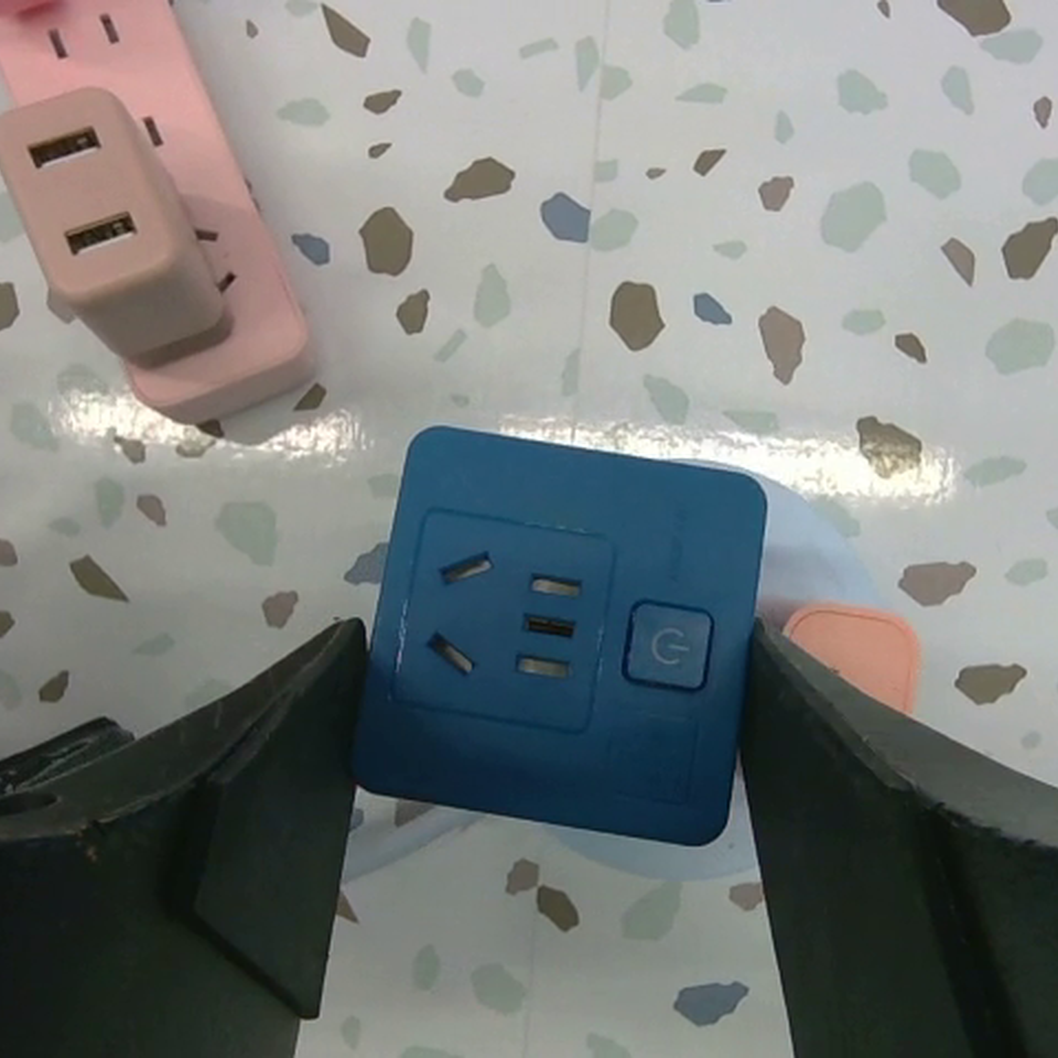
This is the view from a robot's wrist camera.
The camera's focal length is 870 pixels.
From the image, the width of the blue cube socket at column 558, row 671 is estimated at 5.7 cm.
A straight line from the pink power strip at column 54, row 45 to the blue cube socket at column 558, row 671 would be 20.0 cm long.
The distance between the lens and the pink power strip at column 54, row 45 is 20.7 cm.
